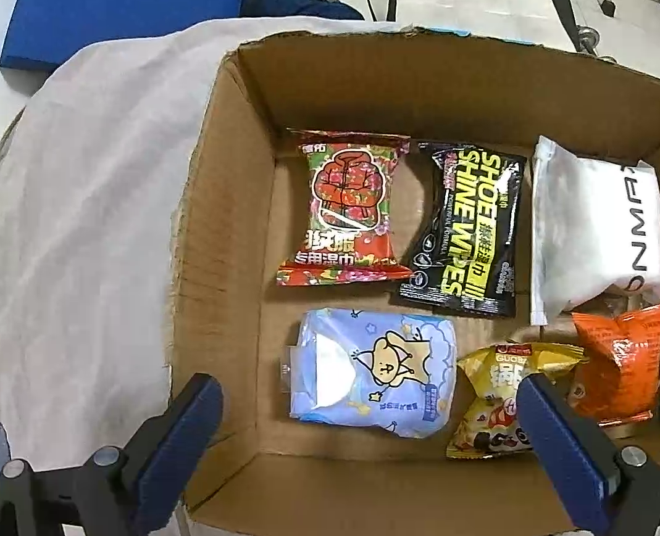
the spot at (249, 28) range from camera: 318 mm
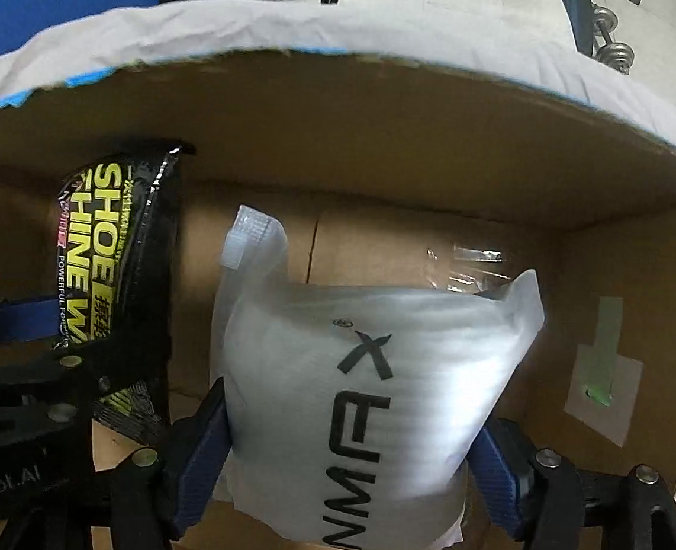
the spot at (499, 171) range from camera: 98 mm
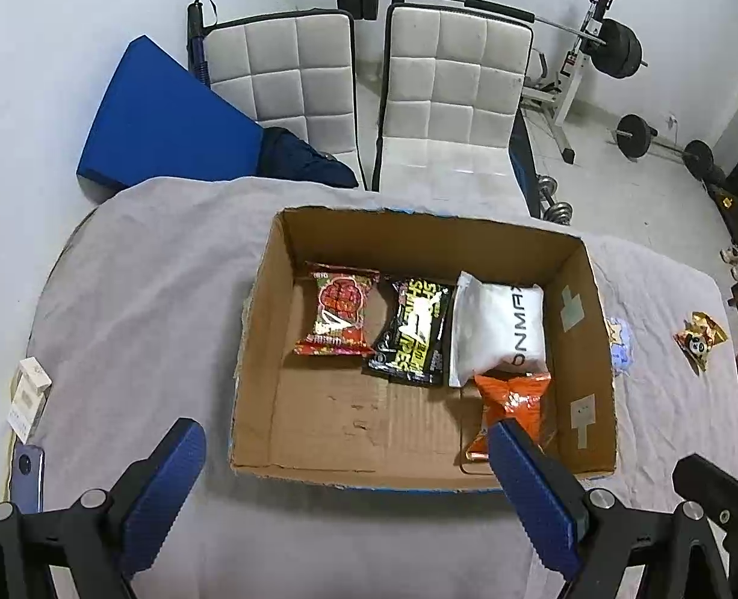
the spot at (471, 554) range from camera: 304 mm
